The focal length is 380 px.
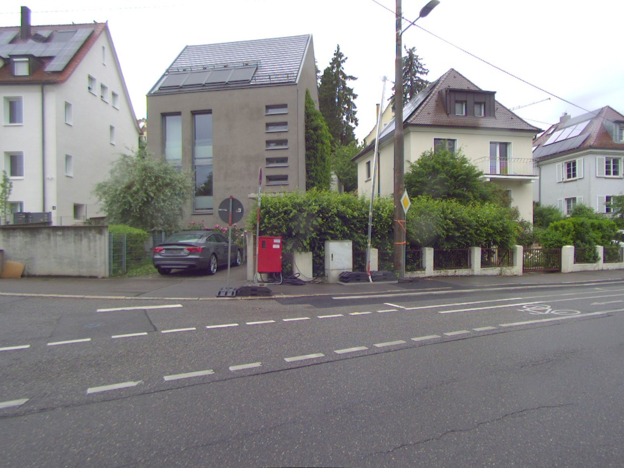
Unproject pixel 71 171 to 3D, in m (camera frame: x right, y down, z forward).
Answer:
(-14.61, -3.66, 23.16)

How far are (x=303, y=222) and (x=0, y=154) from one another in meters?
20.8

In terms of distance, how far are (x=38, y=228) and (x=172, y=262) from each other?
4216mm

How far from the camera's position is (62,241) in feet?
37.7

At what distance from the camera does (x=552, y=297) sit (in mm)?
9452

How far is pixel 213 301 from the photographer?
27.4 ft

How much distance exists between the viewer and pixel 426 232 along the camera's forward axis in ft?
45.2

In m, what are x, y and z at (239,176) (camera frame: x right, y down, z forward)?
(-3.54, -2.72, 18.71)

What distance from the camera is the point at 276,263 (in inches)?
422

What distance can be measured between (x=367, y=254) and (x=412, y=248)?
253 cm

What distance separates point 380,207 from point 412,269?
94.4 inches

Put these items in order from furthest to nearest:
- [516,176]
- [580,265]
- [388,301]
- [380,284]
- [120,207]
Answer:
[516,176] → [580,265] → [120,207] → [380,284] → [388,301]

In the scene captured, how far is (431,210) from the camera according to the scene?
13.5 m

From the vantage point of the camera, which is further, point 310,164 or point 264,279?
point 310,164

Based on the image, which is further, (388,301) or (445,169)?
(445,169)

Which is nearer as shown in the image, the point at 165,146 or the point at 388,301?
the point at 388,301

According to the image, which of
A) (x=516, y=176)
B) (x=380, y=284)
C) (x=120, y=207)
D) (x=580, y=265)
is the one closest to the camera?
(x=380, y=284)

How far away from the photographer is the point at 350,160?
40659 millimetres

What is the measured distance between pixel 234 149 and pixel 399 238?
9.94 meters

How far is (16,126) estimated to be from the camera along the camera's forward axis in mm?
21697

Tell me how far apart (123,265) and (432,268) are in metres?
10.7

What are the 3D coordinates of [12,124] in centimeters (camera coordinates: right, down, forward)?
(-1704, -597, 2165)

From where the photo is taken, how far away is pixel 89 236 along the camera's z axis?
1146 cm
